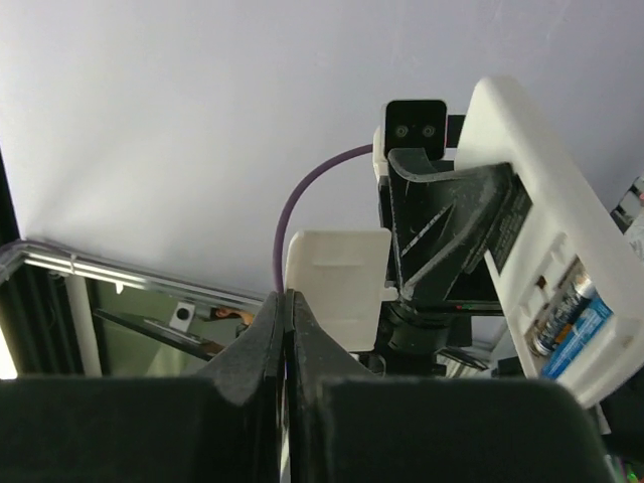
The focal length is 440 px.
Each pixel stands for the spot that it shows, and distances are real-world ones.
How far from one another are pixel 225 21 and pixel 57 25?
24.1cm

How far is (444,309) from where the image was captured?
22.5 centimetres

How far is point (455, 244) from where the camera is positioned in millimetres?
183

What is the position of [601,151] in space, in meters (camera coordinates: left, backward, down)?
(-0.363, -0.594, -0.118)

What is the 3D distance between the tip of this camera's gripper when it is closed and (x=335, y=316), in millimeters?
22

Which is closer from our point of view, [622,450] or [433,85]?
[622,450]

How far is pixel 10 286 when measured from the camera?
248.1cm

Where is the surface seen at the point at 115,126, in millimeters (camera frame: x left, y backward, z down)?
(320, -649, -178)

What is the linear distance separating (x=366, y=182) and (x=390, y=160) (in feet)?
1.296

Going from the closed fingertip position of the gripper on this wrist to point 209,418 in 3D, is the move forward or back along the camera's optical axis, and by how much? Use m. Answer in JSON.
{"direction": "back", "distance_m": 0.116}

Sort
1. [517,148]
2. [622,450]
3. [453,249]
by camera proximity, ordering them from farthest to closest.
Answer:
[622,450], [453,249], [517,148]

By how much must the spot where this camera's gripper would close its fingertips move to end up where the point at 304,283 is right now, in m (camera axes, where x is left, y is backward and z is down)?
(-0.006, -0.004, -0.005)

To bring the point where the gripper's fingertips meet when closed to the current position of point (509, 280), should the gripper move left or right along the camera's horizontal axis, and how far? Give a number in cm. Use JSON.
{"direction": "right", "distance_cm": 8.0}

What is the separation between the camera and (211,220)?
73.6 centimetres

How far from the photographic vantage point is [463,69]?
0.553 meters

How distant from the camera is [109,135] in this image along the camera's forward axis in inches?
25.96

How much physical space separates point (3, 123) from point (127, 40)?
0.285 meters

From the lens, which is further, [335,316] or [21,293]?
[21,293]

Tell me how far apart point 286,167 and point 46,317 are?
2959 mm

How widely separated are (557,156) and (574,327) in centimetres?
5.7

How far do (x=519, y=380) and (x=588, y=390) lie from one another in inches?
4.58

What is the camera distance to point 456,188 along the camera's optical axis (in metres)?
0.192

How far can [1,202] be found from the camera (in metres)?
2.191

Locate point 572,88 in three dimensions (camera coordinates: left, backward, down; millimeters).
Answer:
(-303, -552, -187)

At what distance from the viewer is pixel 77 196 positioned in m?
0.737

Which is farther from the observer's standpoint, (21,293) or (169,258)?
(21,293)

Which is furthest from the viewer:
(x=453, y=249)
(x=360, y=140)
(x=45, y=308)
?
(x=45, y=308)
